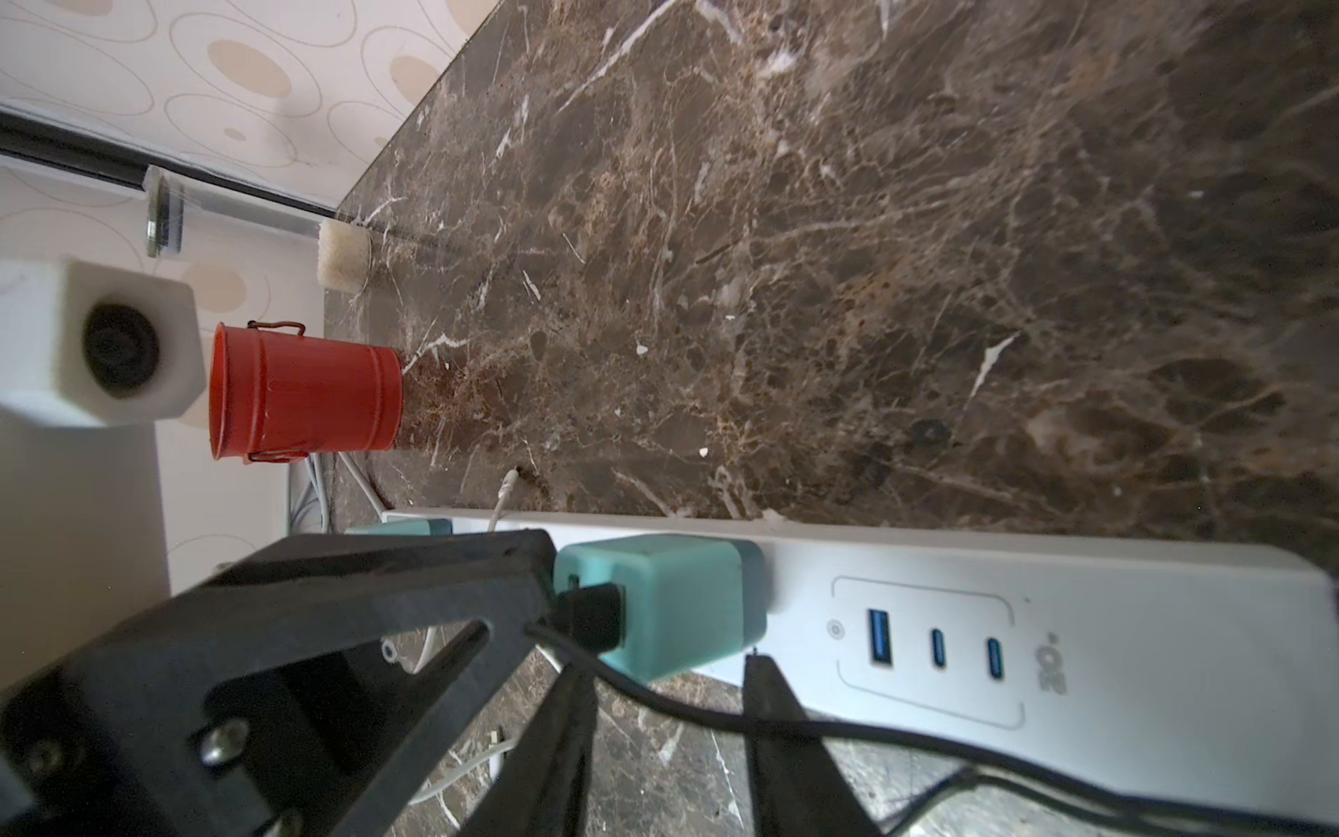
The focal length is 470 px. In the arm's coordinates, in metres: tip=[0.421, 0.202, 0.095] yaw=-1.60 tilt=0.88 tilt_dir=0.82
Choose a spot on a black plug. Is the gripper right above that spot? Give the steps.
Black plug: at (591, 616)
Spot straight below the gripper: (790, 618)
Gap right in the image ≈ -0.019 m
Gap up in the image ≈ 0.009 m
Image right, in the arm's axes = (cos(yaw), sin(yaw)) = (cos(-1.60), sin(-1.60)) = (-0.029, -1.000)
Image up, in the arm's axes = (-sin(yaw), cos(yaw)) = (1.000, -0.029)
Move = gap right * image right + gap up * image up = -0.019 * (-0.029, -1.000) + 0.009 * (1.000, -0.029) = (0.010, 0.019) m
New position = tip + move = (0.421, 0.202) + (0.010, 0.019) = (0.431, 0.221) m
Distance to move = sqrt(0.010^2 + 0.019^2) = 0.021 m
Lined up (within 0.02 m)? 0.021 >= 0.02, so no
